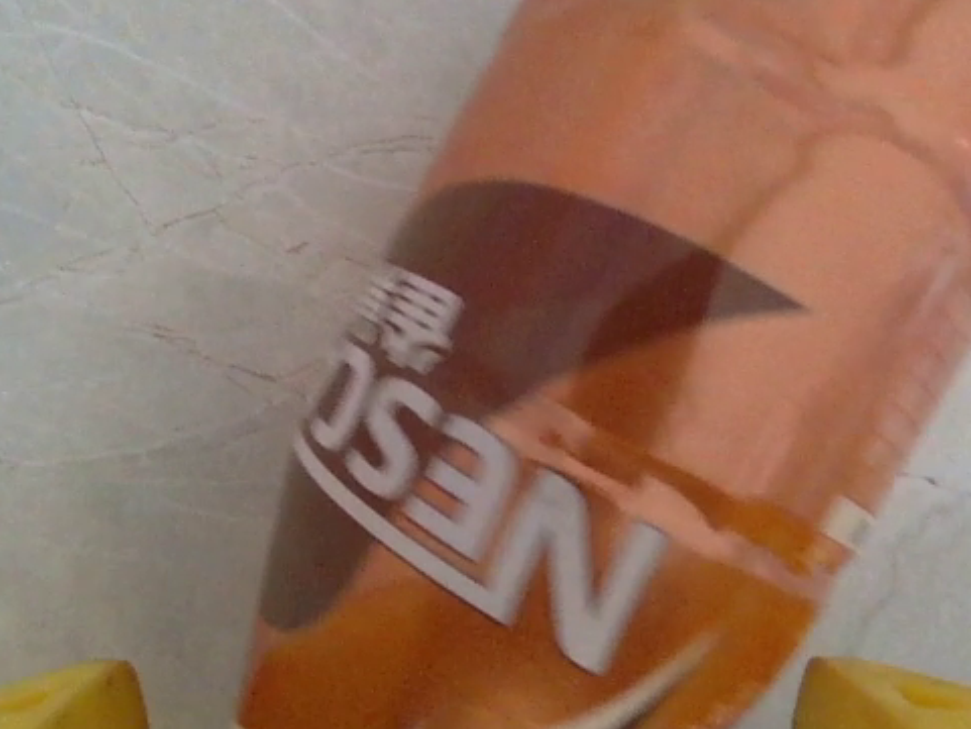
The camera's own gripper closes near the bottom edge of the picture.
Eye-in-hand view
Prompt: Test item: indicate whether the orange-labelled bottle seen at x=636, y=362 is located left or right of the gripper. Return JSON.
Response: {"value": "right"}

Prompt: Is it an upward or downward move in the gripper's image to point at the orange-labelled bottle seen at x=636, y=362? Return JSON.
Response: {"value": "up"}

